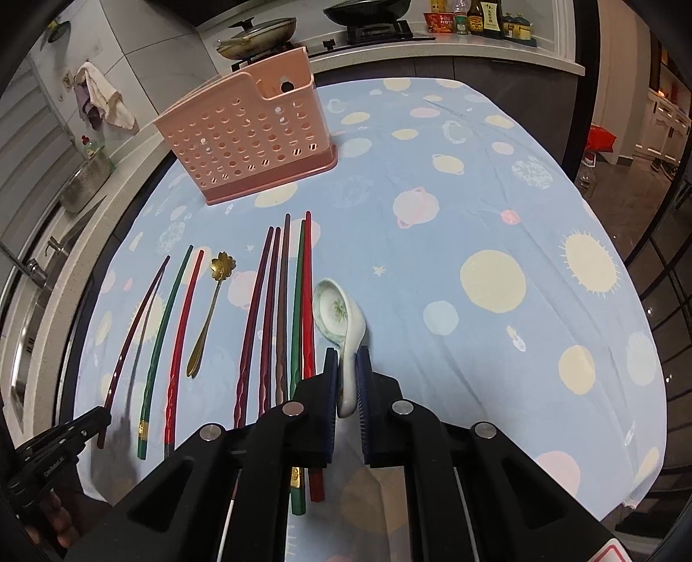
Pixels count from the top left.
### The surface at (350, 511) or the surface at (485, 279): which one is nearer the camera?
It looks like the surface at (350, 511) is nearer.

### Q: distance between the surface at (158, 191) and the surface at (336, 326) in centimetres?
The distance is about 50.4 cm.

### What's the range from the camera to the surface at (336, 326) in centimetres?
Maybe 16.6 cm.

### How far back from the lens is the surface at (158, 191) in centimetres?
I'd estimate 41.6 cm.

### For this image, determine the depth of the surface at (510, 209). (in centimetres)
Close to 20.4 cm.

### How far is the surface at (449, 218) to the surface at (537, 242) in centimetres?
The distance is about 8.2 cm.

### I'd like the distance from the camera to the surface at (537, 242). (in centimetres)
About 18.2 cm from the camera.

